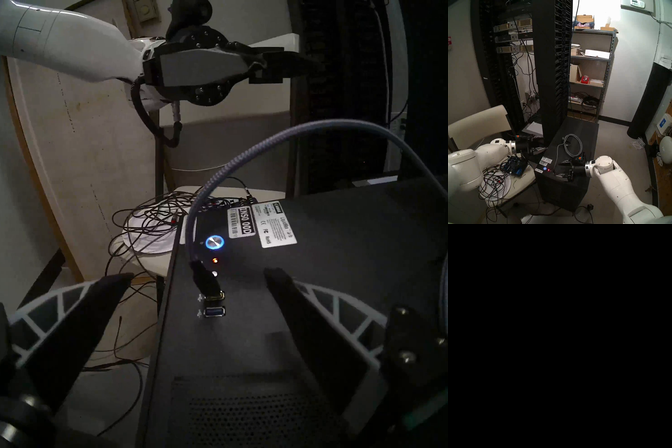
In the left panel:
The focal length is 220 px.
The spot at x=207, y=77 is how far from the camera? 14.9 centimeters
how far past the blue round light seen at x=214, y=242 is the spot at x=16, y=197, depth-wise 71.8 centimeters
How much more depth does the spot at x=156, y=384 have than the spot at x=96, y=321? 4.0 centimeters
